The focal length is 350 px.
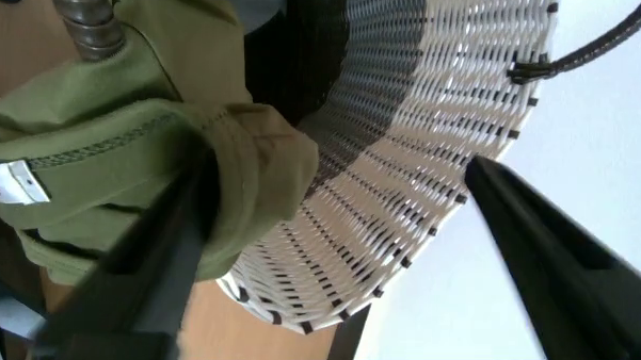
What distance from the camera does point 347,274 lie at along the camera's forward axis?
306 mm

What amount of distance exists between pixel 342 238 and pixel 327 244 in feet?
0.05

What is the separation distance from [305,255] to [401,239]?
9.1 cm

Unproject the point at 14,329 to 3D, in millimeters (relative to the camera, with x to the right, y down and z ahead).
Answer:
(-334, 164, 373)

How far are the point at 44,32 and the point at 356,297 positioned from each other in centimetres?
49.4

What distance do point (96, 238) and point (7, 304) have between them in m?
0.33

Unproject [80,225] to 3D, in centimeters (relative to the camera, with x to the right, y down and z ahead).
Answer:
(-10.0, 1.9, 14.4)

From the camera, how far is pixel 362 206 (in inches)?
14.12

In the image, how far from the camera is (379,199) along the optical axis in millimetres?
353

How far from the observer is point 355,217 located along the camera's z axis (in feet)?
1.15

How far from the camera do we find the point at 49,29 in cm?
43.2

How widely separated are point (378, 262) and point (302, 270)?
2.67 inches

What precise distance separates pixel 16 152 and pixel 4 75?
1.443ft

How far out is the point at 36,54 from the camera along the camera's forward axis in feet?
1.43

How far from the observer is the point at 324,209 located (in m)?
0.38

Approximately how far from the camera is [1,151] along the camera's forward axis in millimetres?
120

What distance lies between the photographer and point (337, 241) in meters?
0.34

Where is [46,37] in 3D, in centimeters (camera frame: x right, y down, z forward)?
(-34.7, -18.1, 43.3)
